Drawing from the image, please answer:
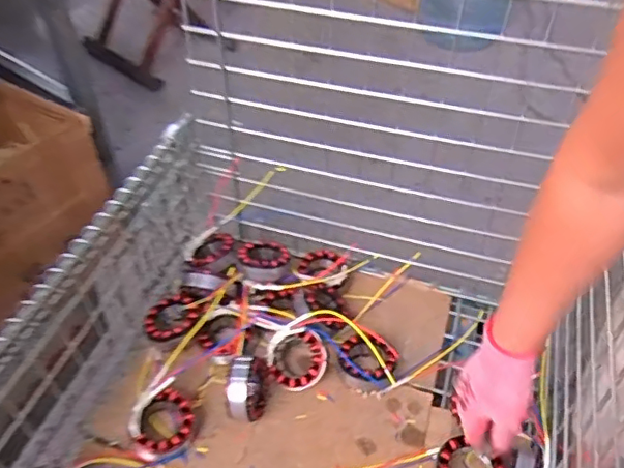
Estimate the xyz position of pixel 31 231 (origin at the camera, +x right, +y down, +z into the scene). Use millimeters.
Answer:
(-471, -4, 975)

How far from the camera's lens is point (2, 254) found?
3.101ft

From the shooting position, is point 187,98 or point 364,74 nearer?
point 364,74

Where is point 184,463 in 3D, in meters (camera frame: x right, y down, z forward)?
(-0.167, 0.300, 0.761)

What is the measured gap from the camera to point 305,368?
864 mm

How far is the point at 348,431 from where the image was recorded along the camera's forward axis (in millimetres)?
797

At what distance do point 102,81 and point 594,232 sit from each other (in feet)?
4.699

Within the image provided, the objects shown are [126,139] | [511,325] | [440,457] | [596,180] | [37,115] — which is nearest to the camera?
[596,180]

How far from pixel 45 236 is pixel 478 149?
73.1 cm

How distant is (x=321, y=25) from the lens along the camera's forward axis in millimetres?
714

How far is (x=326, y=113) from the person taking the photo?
0.801m

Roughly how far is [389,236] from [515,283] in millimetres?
480

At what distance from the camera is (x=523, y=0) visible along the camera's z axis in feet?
2.064

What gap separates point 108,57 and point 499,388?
1.550 meters

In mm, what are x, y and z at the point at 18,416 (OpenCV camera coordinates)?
(-328, 204, 648)

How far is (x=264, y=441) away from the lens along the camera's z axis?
0.780m

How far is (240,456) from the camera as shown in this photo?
2.517 ft

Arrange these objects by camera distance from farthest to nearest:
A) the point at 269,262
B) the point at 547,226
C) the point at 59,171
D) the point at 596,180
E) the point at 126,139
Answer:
the point at 126,139 → the point at 59,171 → the point at 269,262 → the point at 547,226 → the point at 596,180

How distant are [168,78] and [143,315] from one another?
884mm

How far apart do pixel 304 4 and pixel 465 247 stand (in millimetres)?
429

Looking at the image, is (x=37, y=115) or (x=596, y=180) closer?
(x=596, y=180)

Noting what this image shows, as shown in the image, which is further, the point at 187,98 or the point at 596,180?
the point at 187,98

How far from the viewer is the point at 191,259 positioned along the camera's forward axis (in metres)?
0.940
